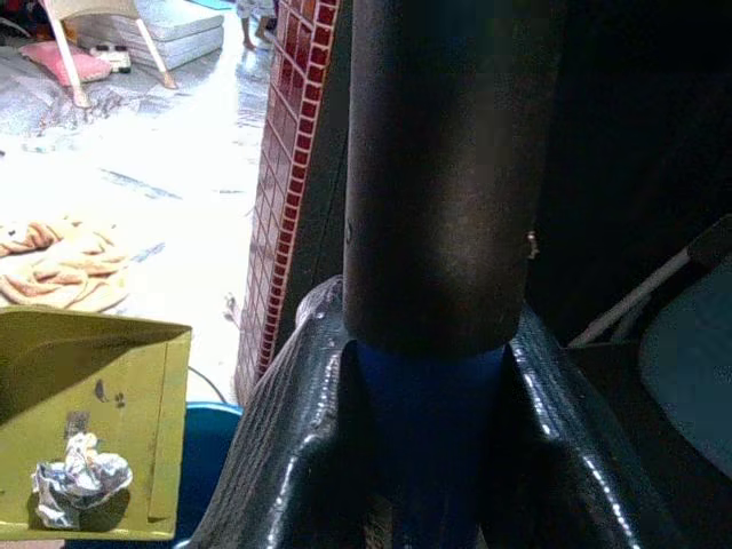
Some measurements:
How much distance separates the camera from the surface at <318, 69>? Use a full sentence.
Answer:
In this image, the depth of the surface at <318, 69> is roughly 46 centimeters.
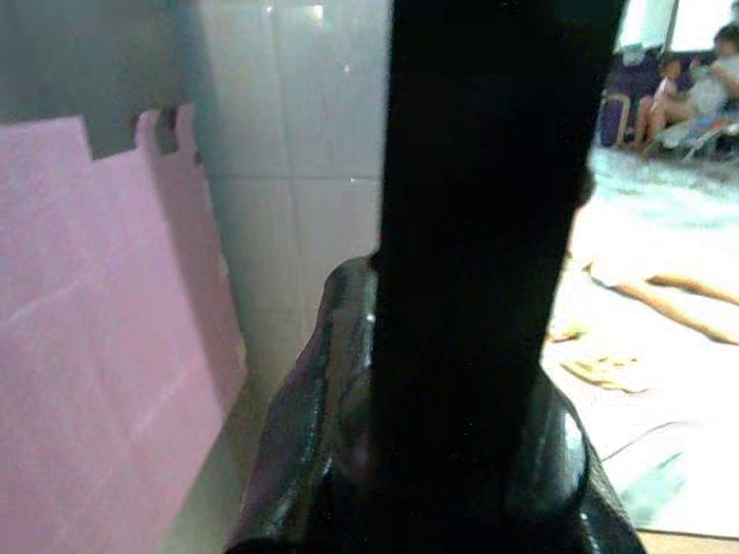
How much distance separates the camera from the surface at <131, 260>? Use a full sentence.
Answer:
In this image, the depth of the surface at <131, 260> is roughly 44 centimeters.
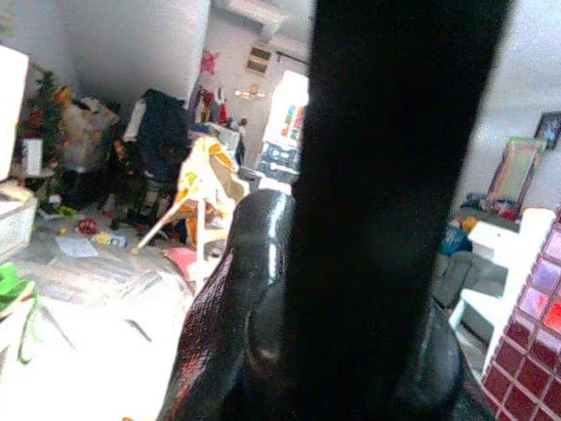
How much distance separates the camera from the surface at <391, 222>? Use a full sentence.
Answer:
In this image, the depth of the surface at <391, 222> is roughly 5 centimeters.
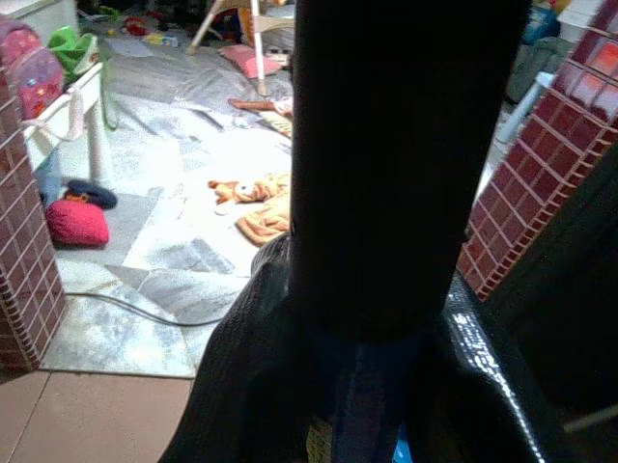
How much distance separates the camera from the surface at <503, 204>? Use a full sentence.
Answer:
In this image, the depth of the surface at <503, 204> is roughly 71 centimeters.
